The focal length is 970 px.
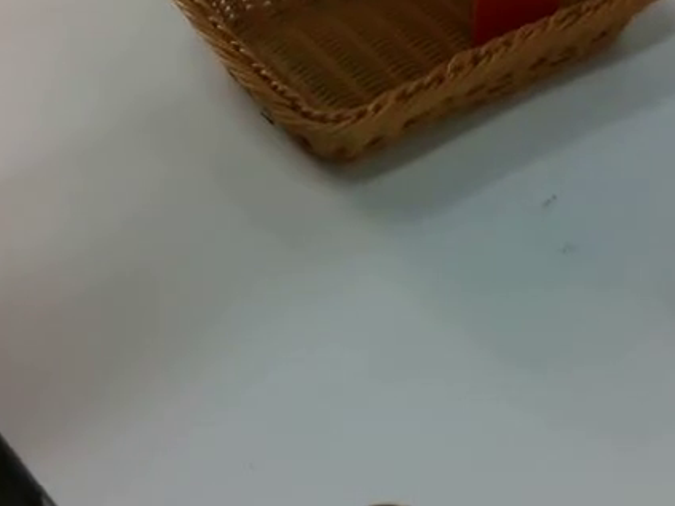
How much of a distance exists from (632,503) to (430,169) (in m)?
0.23

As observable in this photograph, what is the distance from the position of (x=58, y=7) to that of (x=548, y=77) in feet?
1.12

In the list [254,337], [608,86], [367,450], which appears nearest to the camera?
[367,450]

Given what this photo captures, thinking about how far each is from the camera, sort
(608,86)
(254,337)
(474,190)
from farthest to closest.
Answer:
(608,86) > (474,190) > (254,337)

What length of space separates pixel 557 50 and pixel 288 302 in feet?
0.78

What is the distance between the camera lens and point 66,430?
0.46 metres

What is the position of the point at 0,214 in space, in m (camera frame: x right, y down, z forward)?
(-0.189, -0.021, 0.560)

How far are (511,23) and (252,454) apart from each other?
1.054 ft

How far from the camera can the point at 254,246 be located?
540mm

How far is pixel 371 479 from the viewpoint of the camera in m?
0.44

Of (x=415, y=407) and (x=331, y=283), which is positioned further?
(x=331, y=283)

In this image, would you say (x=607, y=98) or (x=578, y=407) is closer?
(x=578, y=407)

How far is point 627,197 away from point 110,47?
0.35 m

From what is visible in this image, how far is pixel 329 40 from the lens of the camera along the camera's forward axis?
2.125 ft

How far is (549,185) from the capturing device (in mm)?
567

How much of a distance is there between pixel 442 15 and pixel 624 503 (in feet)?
1.20

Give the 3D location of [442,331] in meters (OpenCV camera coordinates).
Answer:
(0.054, 0.040, 0.495)

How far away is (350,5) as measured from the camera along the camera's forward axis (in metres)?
0.67

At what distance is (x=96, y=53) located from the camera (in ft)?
2.18

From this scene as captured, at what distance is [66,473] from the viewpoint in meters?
0.44

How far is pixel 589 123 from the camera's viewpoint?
0.61 metres

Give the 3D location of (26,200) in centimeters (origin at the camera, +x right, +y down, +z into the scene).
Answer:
(-17.8, -3.0, 56.8)

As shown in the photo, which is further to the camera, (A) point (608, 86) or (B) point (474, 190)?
(A) point (608, 86)
